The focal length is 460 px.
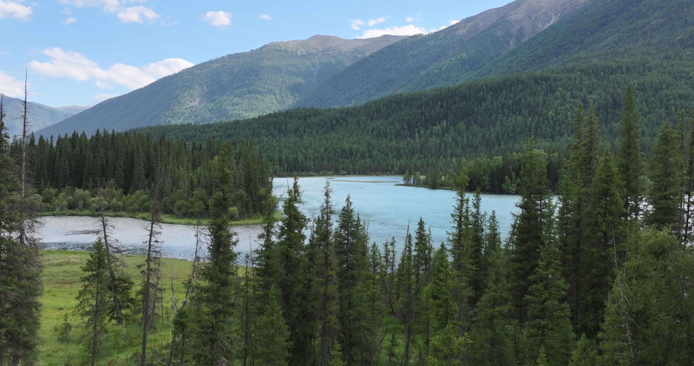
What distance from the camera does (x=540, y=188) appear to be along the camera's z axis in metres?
33.3

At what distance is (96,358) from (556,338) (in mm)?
32934

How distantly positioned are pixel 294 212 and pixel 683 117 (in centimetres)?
3381

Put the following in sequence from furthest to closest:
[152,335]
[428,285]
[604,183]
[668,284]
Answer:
1. [152,335]
2. [428,285]
3. [604,183]
4. [668,284]

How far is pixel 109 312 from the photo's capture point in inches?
1608

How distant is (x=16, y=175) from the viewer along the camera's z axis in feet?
84.1

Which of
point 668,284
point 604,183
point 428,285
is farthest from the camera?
point 428,285

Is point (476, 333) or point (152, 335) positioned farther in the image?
point (152, 335)

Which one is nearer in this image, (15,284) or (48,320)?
(15,284)

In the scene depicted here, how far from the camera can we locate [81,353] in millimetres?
35414

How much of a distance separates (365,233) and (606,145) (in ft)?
78.1

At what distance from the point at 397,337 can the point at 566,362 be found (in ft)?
59.8

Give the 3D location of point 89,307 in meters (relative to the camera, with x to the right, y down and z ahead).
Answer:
(-24.73, 12.06, 46.37)

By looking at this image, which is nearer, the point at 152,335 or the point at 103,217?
the point at 103,217

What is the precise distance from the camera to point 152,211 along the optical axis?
108ft

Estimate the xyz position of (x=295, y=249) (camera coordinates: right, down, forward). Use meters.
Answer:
(-3.31, 4.36, 30.51)

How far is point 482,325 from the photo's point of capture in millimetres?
31203

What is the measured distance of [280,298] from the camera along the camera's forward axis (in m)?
30.5

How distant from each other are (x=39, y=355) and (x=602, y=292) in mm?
40884

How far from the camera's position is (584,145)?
37944 millimetres

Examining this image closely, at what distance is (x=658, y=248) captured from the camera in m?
25.1

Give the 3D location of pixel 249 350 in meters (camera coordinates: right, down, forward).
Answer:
(-6.40, 11.09, 30.98)

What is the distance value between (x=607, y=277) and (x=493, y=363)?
891 centimetres
